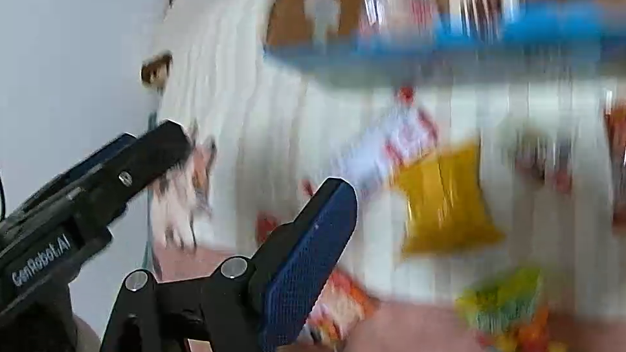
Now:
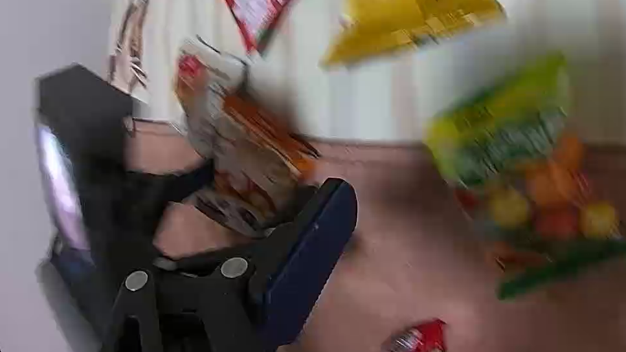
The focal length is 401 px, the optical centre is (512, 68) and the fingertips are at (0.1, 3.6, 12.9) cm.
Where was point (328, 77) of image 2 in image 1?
[391, 261]
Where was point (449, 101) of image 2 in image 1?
[472, 286]
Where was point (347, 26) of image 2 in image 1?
[409, 237]
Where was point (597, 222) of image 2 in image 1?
out of view
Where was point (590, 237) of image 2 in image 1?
out of view
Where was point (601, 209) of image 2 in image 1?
[558, 346]
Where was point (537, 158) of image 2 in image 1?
[523, 320]
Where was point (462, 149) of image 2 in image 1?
[480, 313]
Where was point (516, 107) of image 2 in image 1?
[512, 293]
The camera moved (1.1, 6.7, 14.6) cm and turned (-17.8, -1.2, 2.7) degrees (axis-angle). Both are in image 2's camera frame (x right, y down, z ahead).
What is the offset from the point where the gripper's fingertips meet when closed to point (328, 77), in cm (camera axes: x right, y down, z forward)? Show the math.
Same point in image 1: (391, 261)
Lens distortion: significant, but it mostly cancels in the depth
Without the rotation = (391, 261) rotated by (17.8, 1.2, -2.7) degrees = (416, 128)
Shift in x = 416 - 328 = 88 px
Pixels from centre = 416 - 512 = -96 px
Depth = (focal length * move right - pixels from centre * move ahead) / shift = (401 * 1.1 - (-96) * 14.6) / 88 = (441.1 - (-1401.6)) / 88 = 1842.7 / 88 = 20.9 cm
Right of the camera ~ -10.4 cm
Down from the camera ~ 0.5 cm
Offset = (right, down, depth) - fingertips = (-10.4, 0.5, 20.9) - (0.1, 3.6, 12.9) = (-10.5, -3.1, 8.0) cm
Would the fingertips close on that exact spot? no
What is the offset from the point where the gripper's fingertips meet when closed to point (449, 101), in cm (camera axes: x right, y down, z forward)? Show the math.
Same point in image 1: (472, 286)
Lens distortion: too large to triangulate
Depth by eye ~ 19.0 cm
Right of the camera = (x - centre x) * depth / focal length = (449 - 512) * 19.0 / 401 = -3.0 cm
Down from the camera = (y - centre y) * depth / focal length = (101 - 68) * 19.0 / 401 = 1.6 cm
Offset = (right, down, depth) - fingertips = (-3.0, 1.6, 19.0) - (0.1, 3.6, 12.9) = (-3.1, -2.0, 6.1) cm
Would the fingertips close on that exact spot? no
